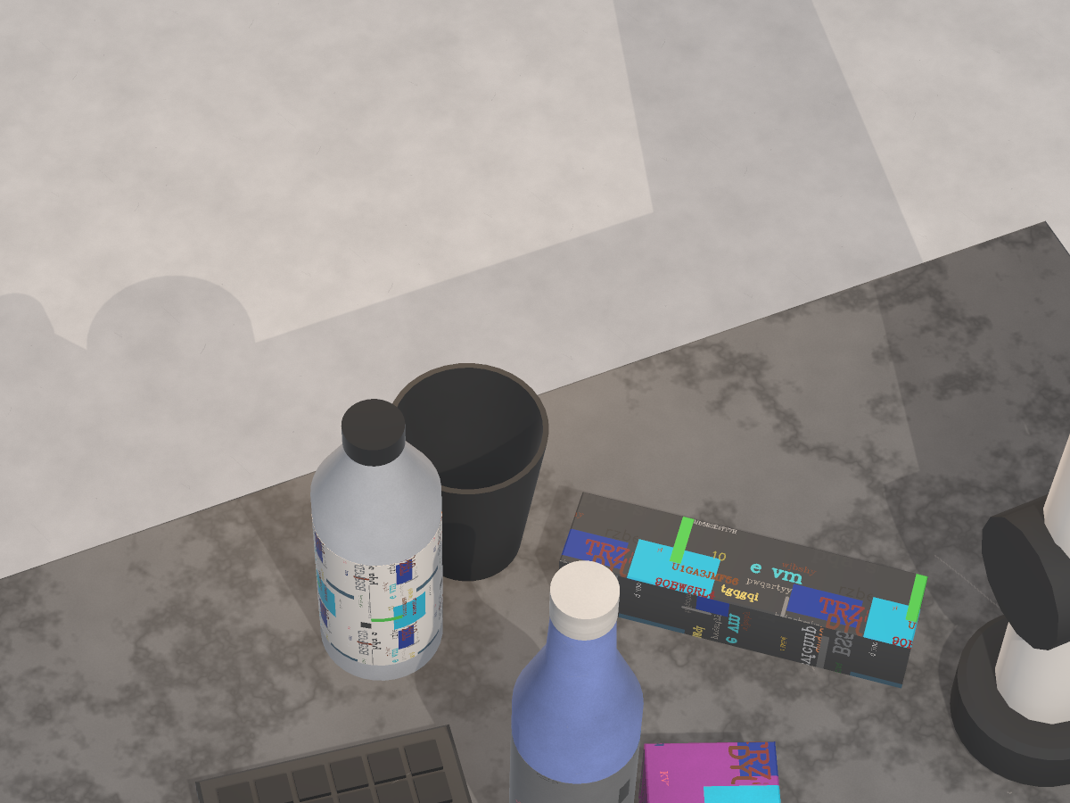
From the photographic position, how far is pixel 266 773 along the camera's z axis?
1.396 metres

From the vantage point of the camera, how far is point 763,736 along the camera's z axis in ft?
4.694

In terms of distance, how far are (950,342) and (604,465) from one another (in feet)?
0.705

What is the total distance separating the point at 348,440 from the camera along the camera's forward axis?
131.5 centimetres

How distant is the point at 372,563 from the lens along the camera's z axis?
4.457 feet

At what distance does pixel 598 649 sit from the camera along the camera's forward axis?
1221 mm

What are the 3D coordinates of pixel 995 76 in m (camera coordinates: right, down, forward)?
(0.417, -0.294, 2.547)

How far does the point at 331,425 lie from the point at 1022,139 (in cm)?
68.2

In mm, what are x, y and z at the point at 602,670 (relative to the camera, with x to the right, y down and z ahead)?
(30, 118, 1236)

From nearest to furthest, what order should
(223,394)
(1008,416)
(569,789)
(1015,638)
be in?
(569,789) → (1015,638) → (1008,416) → (223,394)

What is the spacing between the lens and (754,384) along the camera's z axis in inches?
61.63

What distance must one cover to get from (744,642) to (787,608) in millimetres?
39

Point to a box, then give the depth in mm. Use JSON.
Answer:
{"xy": [752, 589], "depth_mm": 1436}

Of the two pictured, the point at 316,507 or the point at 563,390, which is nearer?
the point at 316,507

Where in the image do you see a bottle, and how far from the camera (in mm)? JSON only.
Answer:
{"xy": [378, 547], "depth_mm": 1347}

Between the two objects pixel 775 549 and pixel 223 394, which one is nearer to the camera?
pixel 775 549

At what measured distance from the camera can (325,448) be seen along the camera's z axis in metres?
2.284

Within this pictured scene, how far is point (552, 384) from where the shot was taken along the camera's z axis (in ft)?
7.634

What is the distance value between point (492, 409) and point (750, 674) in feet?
0.629
